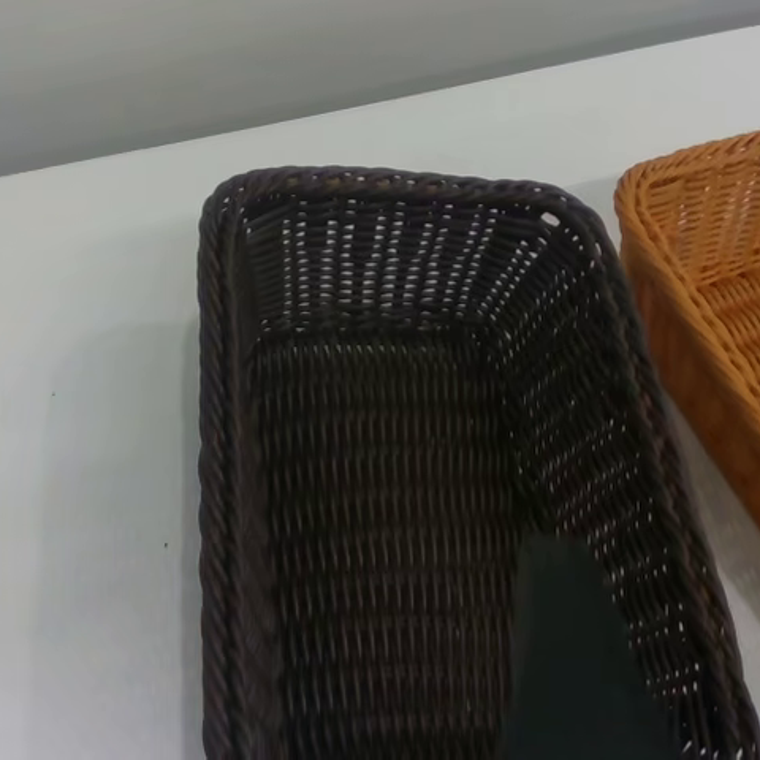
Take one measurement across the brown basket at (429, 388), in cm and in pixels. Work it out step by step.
Actual size ≈ 20.1 cm
Opposite edges: (200, 464), (678, 462)
Size in the image = √((678 - 200)² + (464 - 462)²) = 478 px
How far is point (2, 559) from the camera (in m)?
0.454
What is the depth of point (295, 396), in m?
0.516
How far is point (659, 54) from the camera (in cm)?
74.0
